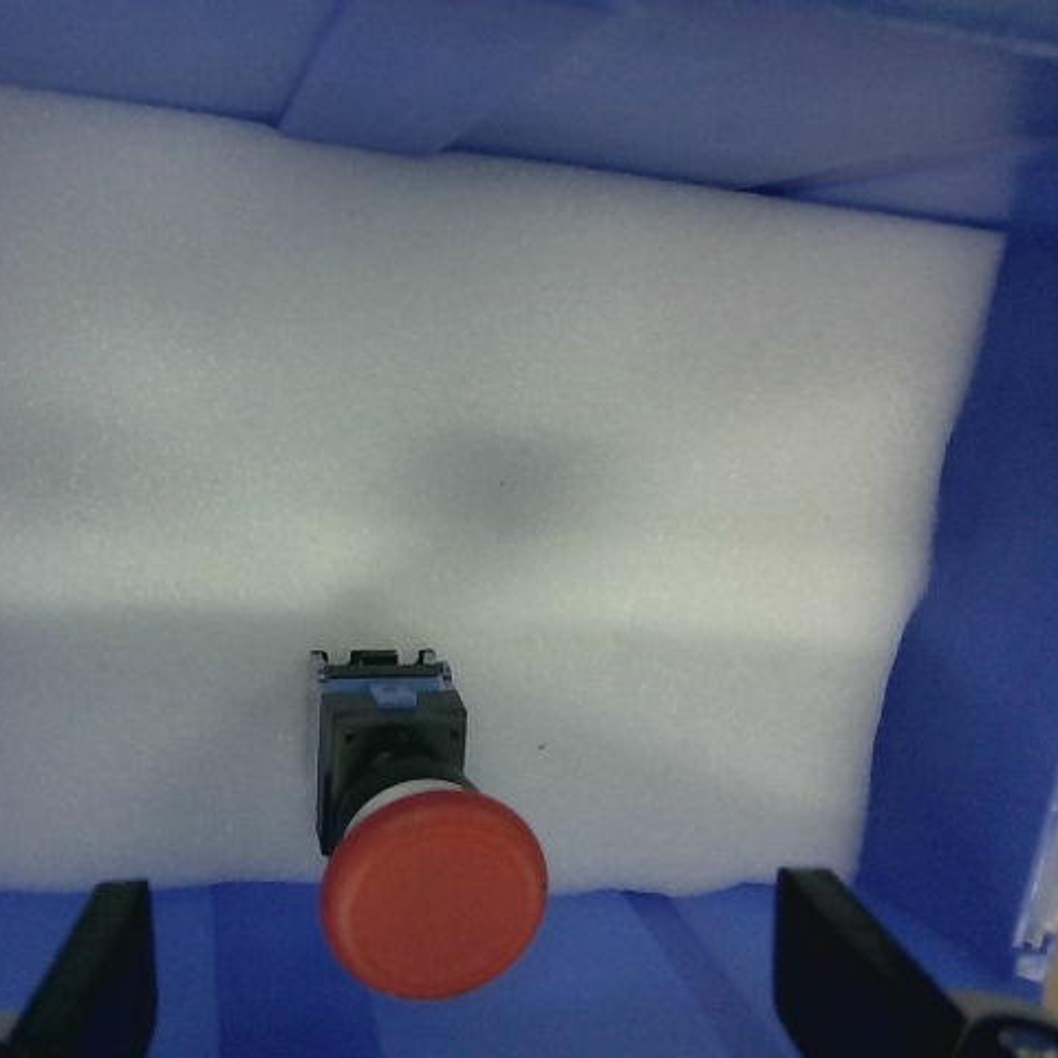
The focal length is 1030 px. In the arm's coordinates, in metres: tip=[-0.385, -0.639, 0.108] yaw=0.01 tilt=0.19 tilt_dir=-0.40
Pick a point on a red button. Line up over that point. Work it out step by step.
Red button: at (437, 882)
Spot straight below the gripper: (446, 875)
Offset right in the picture ≈ -0.001 m
Offset up in the picture ≈ -0.001 m
Picture right, in the arm's axes = (cos(yaw), sin(yaw)) = (cos(0.01), sin(0.01)) = (1.000, 0.010)
Picture up, in the arm's axes = (-sin(yaw), cos(yaw)) = (-0.010, 1.000)
Move = offset right · picture right + offset up · picture up = -0.001 · (1.000, 0.010) + (-0.001) · (-0.010, 1.000) = (-0.001, -0.001) m
New position = tip + move = (-0.385, -0.639) + (-0.001, -0.001) = (-0.386, -0.640) m
Distance to move = √((-0.001)² + (-0.001)²) = 0.001 m
Lined up before moving (within 0.02 m)? 0.001 < 0.02, so yes
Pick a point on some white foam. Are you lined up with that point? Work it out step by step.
White foam: at (192, 402)
Spot straight below the gripper: (446, 875)
Offset right in the picture ≈ -0.037 m
Offset up in the picture ≈ 0.073 m
Picture right, in the arm's axes = (cos(yaw), sin(yaw)) = (cos(0.01), sin(0.01)) = (1.000, 0.010)
Picture up, in the arm's axes = (-sin(yaw), cos(yaw)) = (-0.010, 1.000)
Move = offset right · picture right + offset up · picture up = -0.037 · (1.000, 0.010) + 0.073 · (-0.010, 1.000) = (-0.038, 0.073) m
New position = tip + move = (-0.385, -0.639) + (-0.038, 0.073) = (-0.423, -0.566) m
Distance to move = √((-0.038)² + 0.073²) = 0.082 m
Lined up (within 0.02 m)? 0.082 ≥ 0.02, so no
